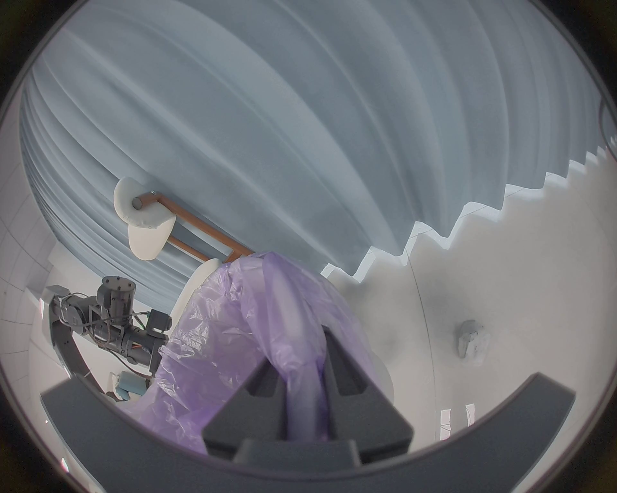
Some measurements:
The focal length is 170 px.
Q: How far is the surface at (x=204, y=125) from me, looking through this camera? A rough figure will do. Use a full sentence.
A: The photo places the surface at (x=204, y=125) at a depth of 26cm.
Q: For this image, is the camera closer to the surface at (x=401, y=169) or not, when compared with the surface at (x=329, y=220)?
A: Yes.
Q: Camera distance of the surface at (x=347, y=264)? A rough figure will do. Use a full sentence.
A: The surface at (x=347, y=264) lies at roughly 56cm from the camera.
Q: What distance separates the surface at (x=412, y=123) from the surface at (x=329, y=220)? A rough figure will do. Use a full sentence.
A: The distance of the surface at (x=412, y=123) from the surface at (x=329, y=220) is about 31cm.
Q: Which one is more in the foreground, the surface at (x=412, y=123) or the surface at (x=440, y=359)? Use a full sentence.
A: In the depth comparison of the surface at (x=412, y=123) and the surface at (x=440, y=359), the closer one is the surface at (x=412, y=123).
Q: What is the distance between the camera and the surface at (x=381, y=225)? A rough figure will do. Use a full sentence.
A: From the viewpoint of this photo, the surface at (x=381, y=225) is 44cm away.
